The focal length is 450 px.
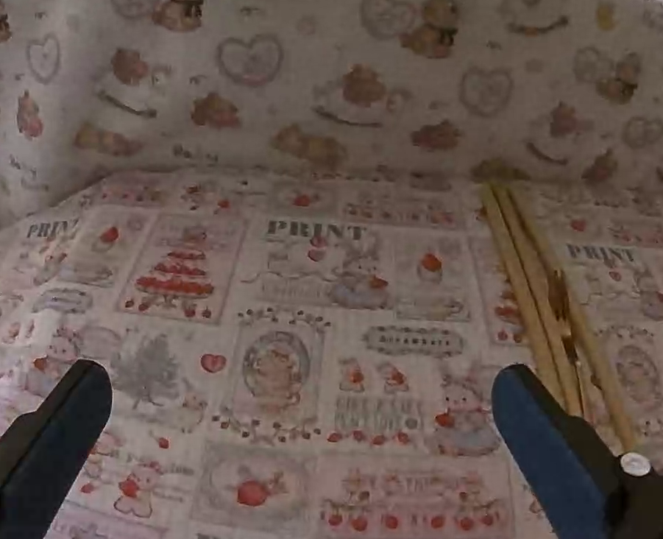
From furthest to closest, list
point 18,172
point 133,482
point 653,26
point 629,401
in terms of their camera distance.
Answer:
point 18,172 → point 653,26 → point 629,401 → point 133,482

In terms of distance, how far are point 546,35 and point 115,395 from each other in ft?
0.922

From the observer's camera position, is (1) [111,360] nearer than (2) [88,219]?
Yes

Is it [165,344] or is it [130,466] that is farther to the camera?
[165,344]

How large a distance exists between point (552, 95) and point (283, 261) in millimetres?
187

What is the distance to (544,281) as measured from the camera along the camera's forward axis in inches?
8.72

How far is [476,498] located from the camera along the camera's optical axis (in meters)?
0.146

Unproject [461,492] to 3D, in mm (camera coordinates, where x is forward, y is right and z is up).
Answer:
(148, 49, -82)

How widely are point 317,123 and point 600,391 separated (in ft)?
0.674

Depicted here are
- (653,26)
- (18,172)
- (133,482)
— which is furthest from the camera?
(18,172)

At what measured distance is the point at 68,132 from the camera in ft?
0.792

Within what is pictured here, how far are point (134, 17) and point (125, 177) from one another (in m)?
0.109

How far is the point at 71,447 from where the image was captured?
0.081m

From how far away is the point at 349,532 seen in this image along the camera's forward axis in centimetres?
13.7

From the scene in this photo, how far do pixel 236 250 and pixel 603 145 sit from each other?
0.248 m

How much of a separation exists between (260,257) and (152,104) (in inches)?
4.38

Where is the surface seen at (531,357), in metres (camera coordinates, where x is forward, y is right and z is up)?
(0.190, 0.092, -0.041)

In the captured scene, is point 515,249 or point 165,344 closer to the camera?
point 165,344

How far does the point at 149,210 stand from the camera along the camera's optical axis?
0.818 feet

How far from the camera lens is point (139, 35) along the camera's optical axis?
0.203 metres

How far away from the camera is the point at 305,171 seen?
0.911 feet

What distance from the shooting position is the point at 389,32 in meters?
0.208

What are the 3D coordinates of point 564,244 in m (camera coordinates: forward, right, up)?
(0.244, 0.138, 0.012)
